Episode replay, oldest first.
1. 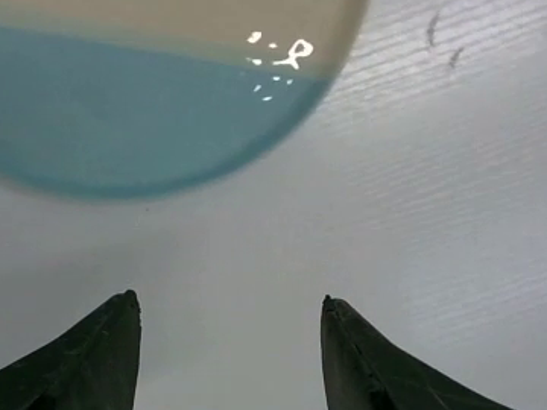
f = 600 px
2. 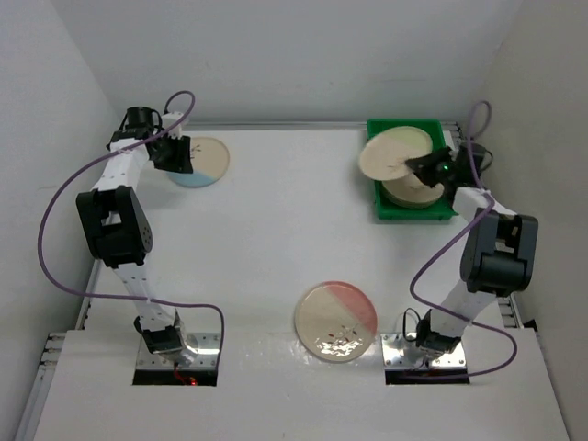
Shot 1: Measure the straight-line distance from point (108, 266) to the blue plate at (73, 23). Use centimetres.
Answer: 9.9
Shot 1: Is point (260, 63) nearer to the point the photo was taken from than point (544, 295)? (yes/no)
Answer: Yes.
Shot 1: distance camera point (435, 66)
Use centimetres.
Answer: 25.9
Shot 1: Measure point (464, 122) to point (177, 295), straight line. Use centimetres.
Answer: 14.8
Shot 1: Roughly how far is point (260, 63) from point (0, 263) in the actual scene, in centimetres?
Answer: 13.7
